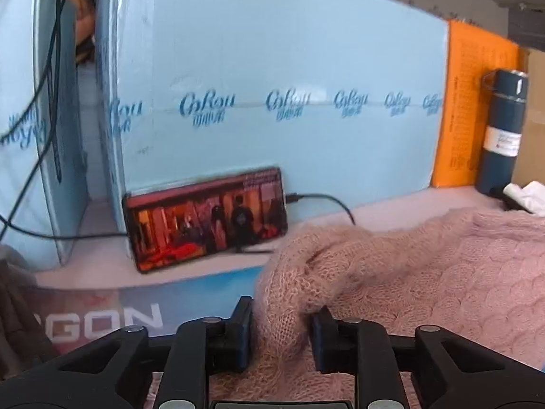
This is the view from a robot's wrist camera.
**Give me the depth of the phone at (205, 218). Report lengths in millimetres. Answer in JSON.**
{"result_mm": 322}

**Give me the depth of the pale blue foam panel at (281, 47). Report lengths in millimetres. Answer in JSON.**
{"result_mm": 317}

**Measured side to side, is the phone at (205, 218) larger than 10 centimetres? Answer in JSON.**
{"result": false}

